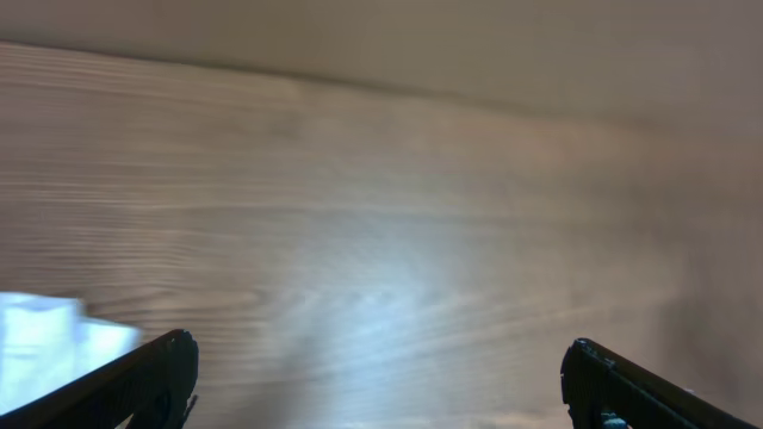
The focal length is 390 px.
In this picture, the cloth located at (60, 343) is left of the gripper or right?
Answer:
left
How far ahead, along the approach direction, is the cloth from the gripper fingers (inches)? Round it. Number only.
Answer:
5
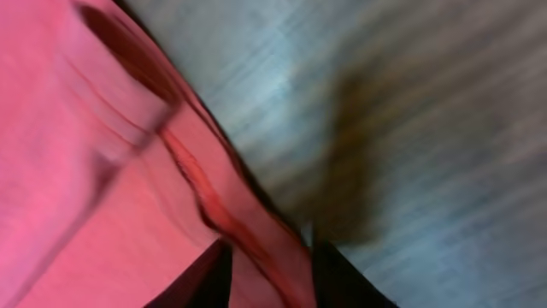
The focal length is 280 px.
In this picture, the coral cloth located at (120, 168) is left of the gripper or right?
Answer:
left
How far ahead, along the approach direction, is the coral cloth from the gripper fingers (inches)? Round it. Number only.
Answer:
1
